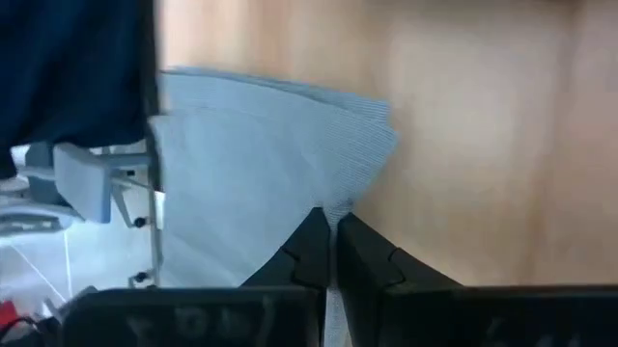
For this image, determine the depth of the spot at pixel column 217, row 169.
A. 9.2cm
B. 28.0cm
C. 48.9cm
D. 16.0cm
D
At what distance from the camera does the grey folded napkin at column 251, row 165 appear?
A. 6.9cm
B. 14.5cm
B
Measure the grey folded napkin at column 251, row 165 to the spot at pixel column 432, row 232, straight line.
A. 17.0cm
B. 8.2cm
B
Who is nearer to the camera, the spot at pixel column 432, row 232 or the spot at pixel column 492, row 294?
A. the spot at pixel column 492, row 294
B. the spot at pixel column 432, row 232
A
Tell me: the spot at pixel column 559, row 114 or the spot at pixel column 548, row 304, which is nearer the camera?
A. the spot at pixel column 559, row 114
B. the spot at pixel column 548, row 304
B
